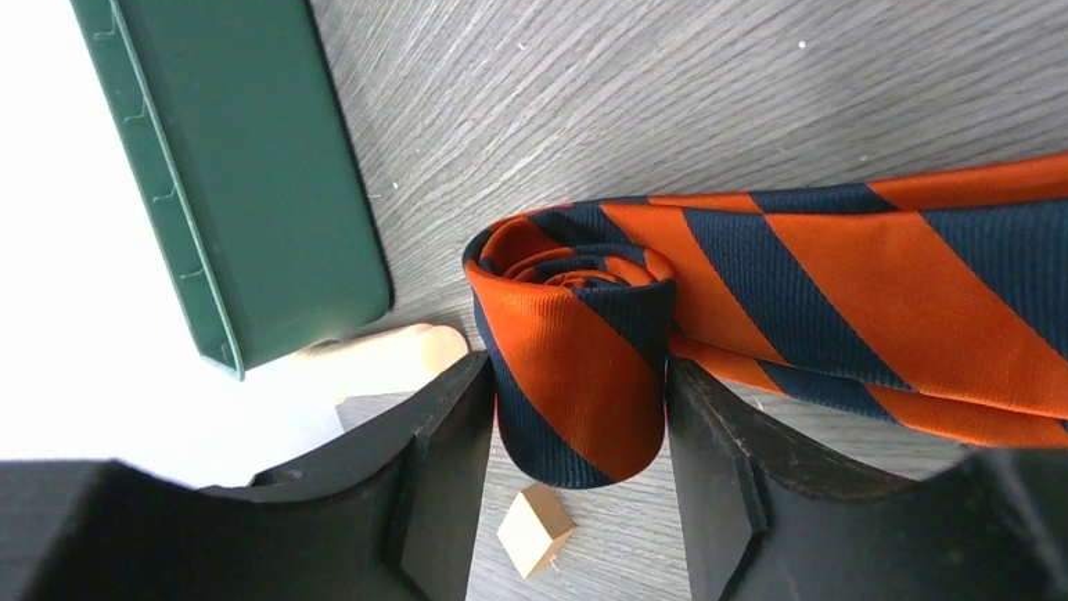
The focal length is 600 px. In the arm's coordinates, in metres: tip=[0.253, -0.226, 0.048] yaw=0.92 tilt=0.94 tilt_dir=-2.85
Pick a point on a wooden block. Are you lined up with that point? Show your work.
Wooden block: at (536, 528)
Going straight down, the gripper lands at: (574, 368)
Offset right in the picture ≈ -0.059 m
Offset up in the picture ≈ -0.110 m
Picture right, in the arm's axes = (cos(yaw), sin(yaw)) = (cos(0.92), sin(0.92)) = (0.606, 0.796)
Picture up, in the arm's axes = (-sin(yaw), cos(yaw)) = (-0.796, 0.606)
Move = offset right × picture right + offset up × picture up = -0.059 × (0.606, 0.796) + (-0.110) × (-0.796, 0.606) = (0.052, -0.114) m
Target = tip + move = (0.253, -0.226) + (0.052, -0.114) = (0.305, -0.340) m
Length of the move = √(0.052² + (-0.114)²) = 0.125 m
Lined up (within 0.02 m)? 0.125 ≥ 0.02, so no
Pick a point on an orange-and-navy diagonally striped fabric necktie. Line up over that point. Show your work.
Orange-and-navy diagonally striped fabric necktie: at (935, 301)
Going straight down, the gripper lands at: (574, 368)
Offset right in the picture ≈ 0.069 m
Offset up in the picture ≈ 0.033 m
Picture right, in the arm's axes = (cos(yaw), sin(yaw)) = (cos(0.92), sin(0.92)) = (0.606, 0.796)
Picture up, in the arm's axes = (-sin(yaw), cos(yaw)) = (-0.796, 0.606)
Move = offset right × picture right + offset up × picture up = 0.069 × (0.606, 0.796) + 0.033 × (-0.796, 0.606) = (0.016, 0.075) m
Target = tip + move = (0.253, -0.226) + (0.016, 0.075) = (0.269, -0.151) m
Length of the move = √(0.016² + 0.075²) = 0.077 m
Already lined up (within 0.02 m)? 0.077 ≥ 0.02, so no
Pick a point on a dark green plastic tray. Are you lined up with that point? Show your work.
Dark green plastic tray: at (197, 29)
Going straight down, the gripper lands at: (574, 368)
Offset right in the picture ≈ -0.235 m
Offset up in the picture ≈ 0.085 m
Picture right, in the arm's axes = (cos(yaw), sin(yaw)) = (cos(0.92), sin(0.92)) = (0.606, 0.796)
Picture up, in the arm's axes = (-sin(yaw), cos(yaw)) = (-0.796, 0.606)
Move = offset right × picture right + offset up × picture up = -0.235 × (0.606, 0.796) + 0.085 × (-0.796, 0.606) = (-0.210, -0.136) m
Target = tip + move = (0.253, -0.226) + (-0.210, -0.136) = (0.043, -0.362) m
Length of the move = √((-0.210)² + (-0.136)²) = 0.250 m
Lined up (within 0.02 m)? 0.250 ≥ 0.02, so no
